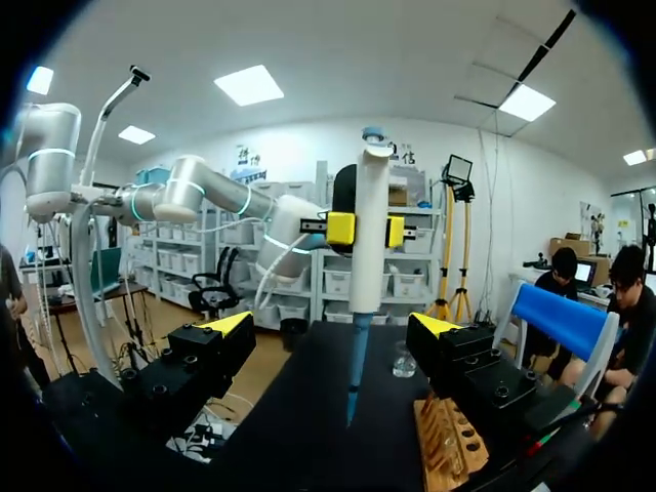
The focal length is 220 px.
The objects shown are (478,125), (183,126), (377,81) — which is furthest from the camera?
(183,126)

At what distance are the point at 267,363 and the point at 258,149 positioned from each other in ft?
8.480

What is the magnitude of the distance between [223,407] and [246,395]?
0.683 ft

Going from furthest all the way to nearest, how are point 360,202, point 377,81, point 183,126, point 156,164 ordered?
1. point 156,164
2. point 183,126
3. point 377,81
4. point 360,202

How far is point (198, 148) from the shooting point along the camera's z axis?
2886mm

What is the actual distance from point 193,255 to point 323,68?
253.6cm

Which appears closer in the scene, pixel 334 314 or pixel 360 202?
pixel 360 202

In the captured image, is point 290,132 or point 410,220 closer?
point 410,220

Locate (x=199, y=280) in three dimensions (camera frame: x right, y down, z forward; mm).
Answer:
(-1600, 499, 2226)

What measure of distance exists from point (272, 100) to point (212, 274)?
206.3cm

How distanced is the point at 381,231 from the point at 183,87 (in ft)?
9.022

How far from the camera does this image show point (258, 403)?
0.332m

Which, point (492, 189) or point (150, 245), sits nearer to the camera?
point (492, 189)

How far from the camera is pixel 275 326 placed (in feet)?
6.799

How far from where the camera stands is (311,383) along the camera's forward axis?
0.427 metres

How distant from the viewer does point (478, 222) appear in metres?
2.194

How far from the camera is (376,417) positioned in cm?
31.1

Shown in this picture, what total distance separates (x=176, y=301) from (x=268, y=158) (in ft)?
7.764

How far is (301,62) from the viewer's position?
1467 mm

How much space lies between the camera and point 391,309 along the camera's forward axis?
2.133 m

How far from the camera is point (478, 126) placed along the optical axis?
84.16 inches

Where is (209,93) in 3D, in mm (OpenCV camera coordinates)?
(-1411, -1673, 1777)

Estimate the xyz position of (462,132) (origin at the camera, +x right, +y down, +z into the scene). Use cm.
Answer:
(172.8, -140.5, 222.9)
